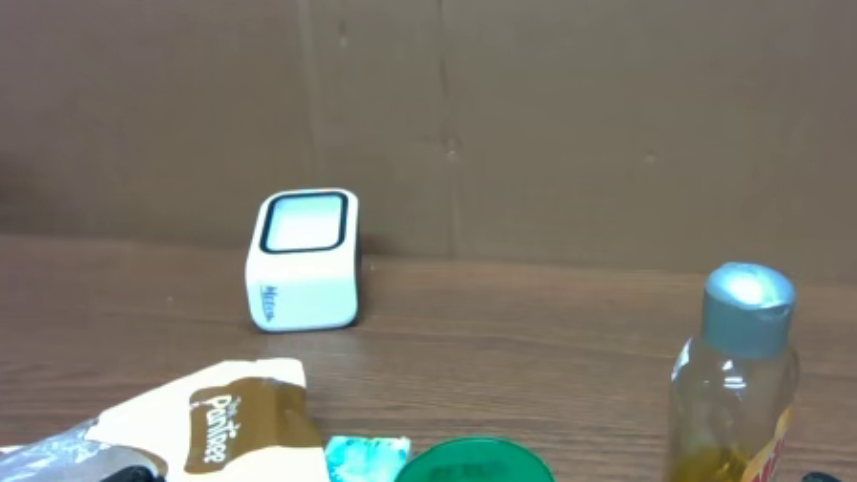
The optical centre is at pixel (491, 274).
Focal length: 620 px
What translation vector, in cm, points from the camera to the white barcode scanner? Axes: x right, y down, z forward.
(-15.5, -1.3, 51.0)
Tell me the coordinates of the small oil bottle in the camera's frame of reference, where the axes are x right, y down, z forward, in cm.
(8.8, 3.2, 22.1)
